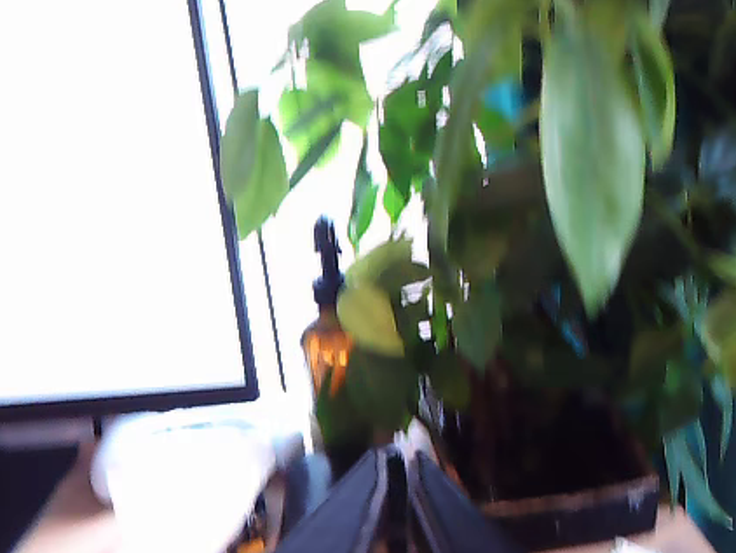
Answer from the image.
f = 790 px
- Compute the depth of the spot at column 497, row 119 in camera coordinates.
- 45.3 centimeters
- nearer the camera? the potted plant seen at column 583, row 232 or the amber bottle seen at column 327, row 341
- the potted plant
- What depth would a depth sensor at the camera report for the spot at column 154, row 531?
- 51.2 centimeters
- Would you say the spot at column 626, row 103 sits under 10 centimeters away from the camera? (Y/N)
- N
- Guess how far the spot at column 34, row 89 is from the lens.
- 43.6 centimeters
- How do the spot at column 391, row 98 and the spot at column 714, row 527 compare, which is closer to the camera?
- the spot at column 391, row 98
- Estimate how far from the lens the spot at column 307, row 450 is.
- 60.5 centimeters
